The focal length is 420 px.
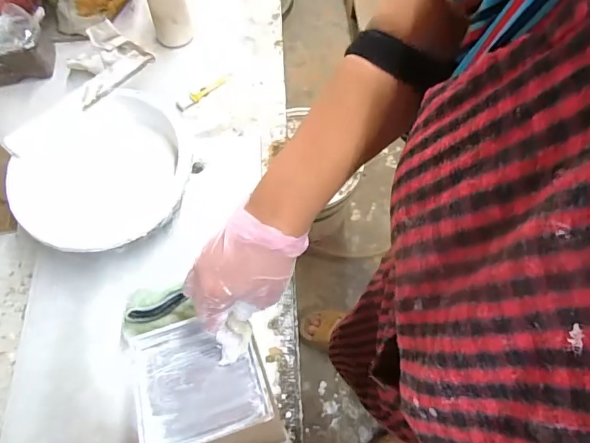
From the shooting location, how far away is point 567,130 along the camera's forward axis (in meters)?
0.154

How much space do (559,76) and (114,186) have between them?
0.463 m

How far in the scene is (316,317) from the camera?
3.848ft

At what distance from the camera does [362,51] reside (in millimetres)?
317

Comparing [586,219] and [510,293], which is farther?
[510,293]

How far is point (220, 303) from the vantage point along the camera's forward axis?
0.317 metres

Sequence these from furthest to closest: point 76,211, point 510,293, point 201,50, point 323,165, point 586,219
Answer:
point 201,50
point 76,211
point 323,165
point 510,293
point 586,219

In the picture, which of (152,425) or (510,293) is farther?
(152,425)

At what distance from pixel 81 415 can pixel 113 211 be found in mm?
235

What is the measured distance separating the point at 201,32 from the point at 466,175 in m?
0.652

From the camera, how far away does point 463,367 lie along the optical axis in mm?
184

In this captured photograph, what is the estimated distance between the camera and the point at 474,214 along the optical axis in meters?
0.186

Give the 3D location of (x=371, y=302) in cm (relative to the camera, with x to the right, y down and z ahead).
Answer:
(8.8, 9.5, 49.4)

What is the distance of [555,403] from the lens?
15.2 cm

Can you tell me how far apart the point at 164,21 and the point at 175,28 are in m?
0.021

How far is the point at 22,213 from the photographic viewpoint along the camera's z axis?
48.2cm

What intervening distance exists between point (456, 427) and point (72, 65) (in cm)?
72.9

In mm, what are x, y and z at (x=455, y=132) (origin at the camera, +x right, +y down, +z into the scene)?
(73, -40, 202)

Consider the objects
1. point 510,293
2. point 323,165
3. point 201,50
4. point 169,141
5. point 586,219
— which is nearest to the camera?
point 586,219

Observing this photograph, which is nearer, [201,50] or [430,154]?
[430,154]

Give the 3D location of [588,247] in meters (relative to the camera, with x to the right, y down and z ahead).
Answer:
(0.094, 0.009, 0.142)

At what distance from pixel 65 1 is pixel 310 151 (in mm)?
600

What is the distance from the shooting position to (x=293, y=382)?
47.8cm
